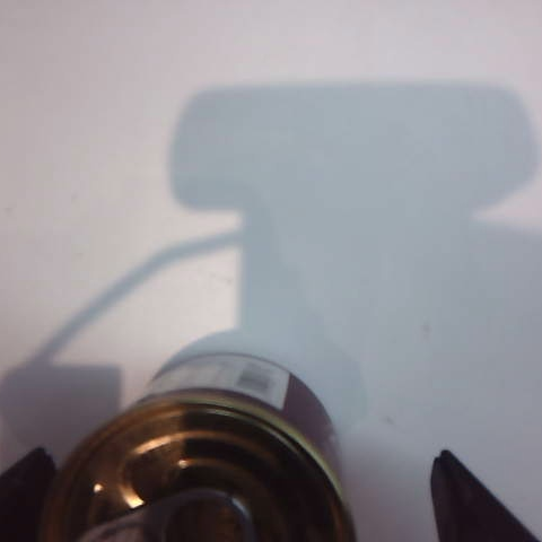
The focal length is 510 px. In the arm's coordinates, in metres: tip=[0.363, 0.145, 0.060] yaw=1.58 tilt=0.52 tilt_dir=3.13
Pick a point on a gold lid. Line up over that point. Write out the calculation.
Gold lid: pixel (259, 482)
Spot straight below the gripper: (246, 469)
Offset right in the image ≈ 0.003 m
Offset up in the image ≈ -0.001 m
Image right, in the arm's axes = (cos(yaw), sin(yaw)) = (cos(1.58), sin(1.58)) = (-0.009, 1.000)
Image up, in the arm's axes = (-sin(yaw), cos(yaw)) = (-1.000, -0.009)
Move = offset right × image right + offset up × image up = 0.003 × (-0.009, 1.000) + (-0.001) × (-1.000, -0.009) = (0.001, 0.003) m
Goal = tip + move = (0.363, 0.145) + (0.001, 0.003) = (0.364, 0.148) m
Length of the move = √(0.001² + 0.003²) = 0.003 m
Lined up already (within 0.02 m)? 0.003 < 0.02, so yes
